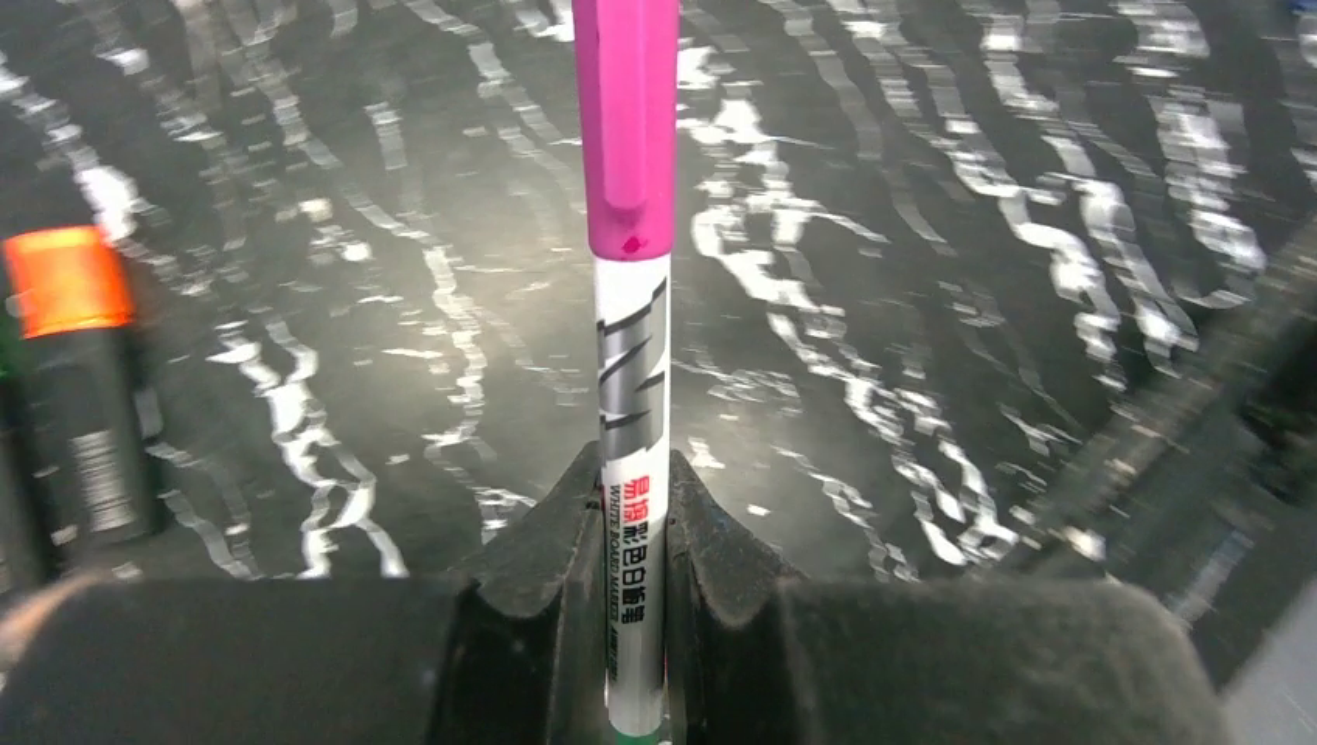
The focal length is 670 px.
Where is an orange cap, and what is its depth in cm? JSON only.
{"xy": [66, 280], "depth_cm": 22.0}
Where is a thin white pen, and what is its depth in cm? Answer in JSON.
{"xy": [632, 528], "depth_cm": 9.9}
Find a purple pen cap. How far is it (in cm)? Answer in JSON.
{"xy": [626, 124], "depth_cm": 6.9}
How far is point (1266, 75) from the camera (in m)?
0.398
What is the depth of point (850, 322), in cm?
31.3
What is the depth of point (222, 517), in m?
0.241
